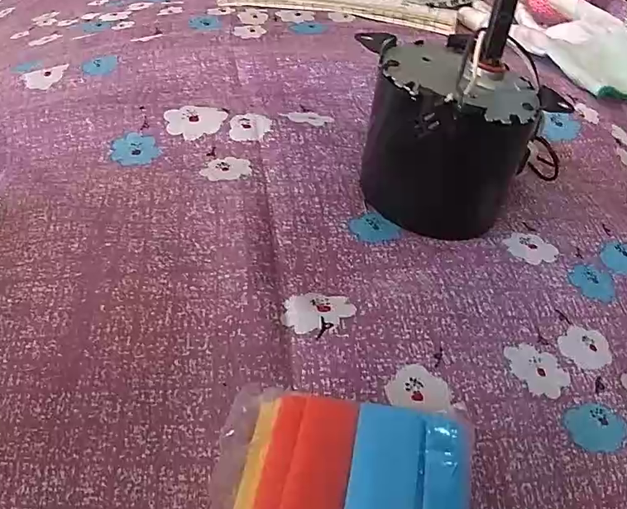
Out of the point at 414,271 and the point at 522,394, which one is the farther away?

the point at 414,271

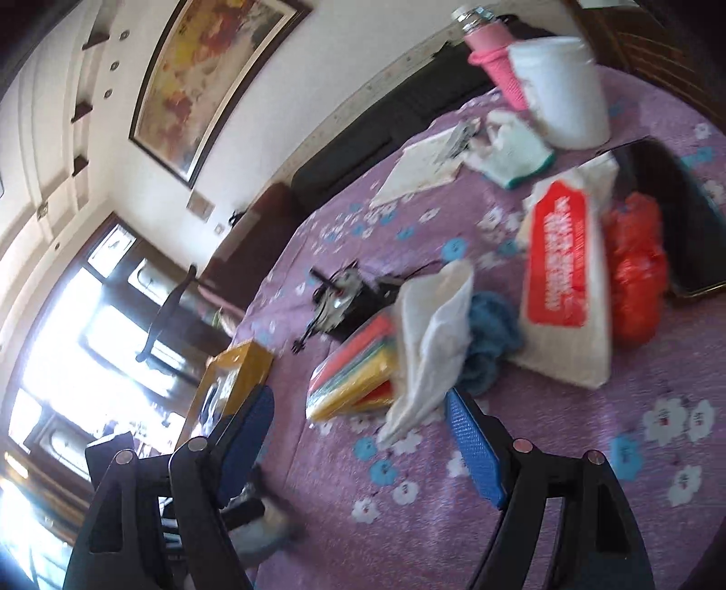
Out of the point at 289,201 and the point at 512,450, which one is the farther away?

the point at 289,201

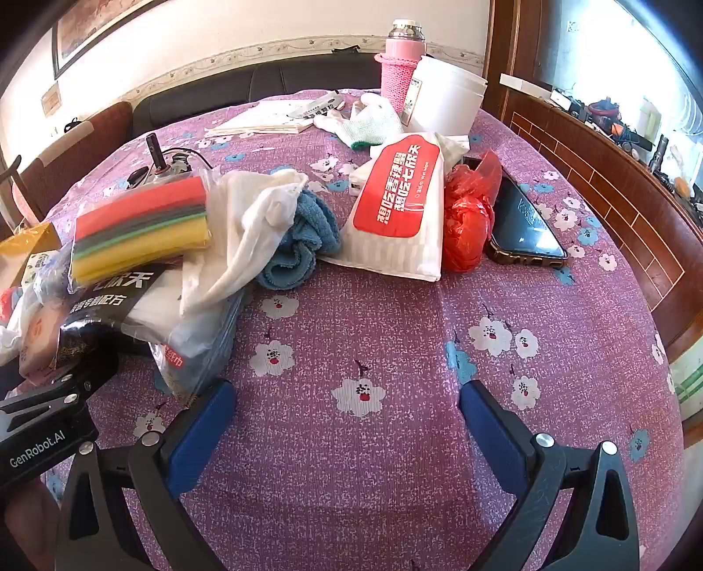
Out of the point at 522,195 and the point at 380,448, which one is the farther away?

the point at 522,195

